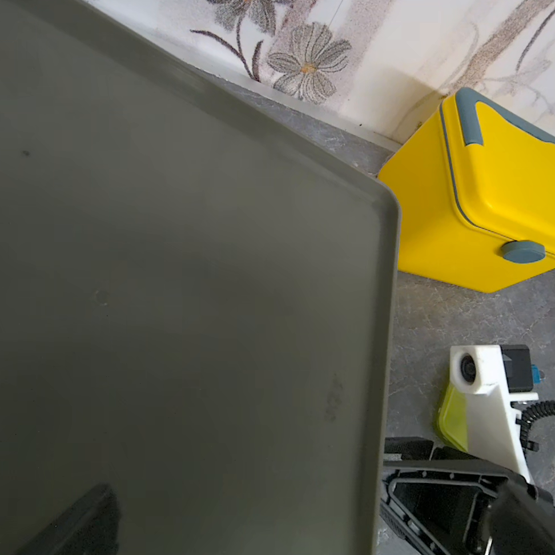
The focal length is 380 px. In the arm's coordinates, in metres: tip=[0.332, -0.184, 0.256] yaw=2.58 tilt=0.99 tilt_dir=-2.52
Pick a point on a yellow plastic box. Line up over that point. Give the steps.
Yellow plastic box: at (483, 181)
Going straight down, the gripper lands at: (243, 497)
Gap right in the image: about 0.255 m
Gap up in the image: about 0.249 m
Image right, in the arm's axes = (cos(yaw), sin(yaw)) = (cos(2.58), sin(2.58)) = (-0.846, 0.533)
Image up, in the arm's axes = (-sin(yaw), cos(yaw)) = (-0.533, -0.846)
Move = gap right * image right + gap up * image up = 0.255 * (-0.846, 0.533) + 0.249 * (-0.533, -0.846) = (-0.348, -0.075) m
New position = tip + move = (0.332, -0.184) + (-0.348, -0.075) = (-0.016, -0.259) m
Distance to move = sqrt((-0.348)^2 + (-0.075)^2) = 0.356 m
Already lined up (within 0.02 m)? 0.356 >= 0.02, so no
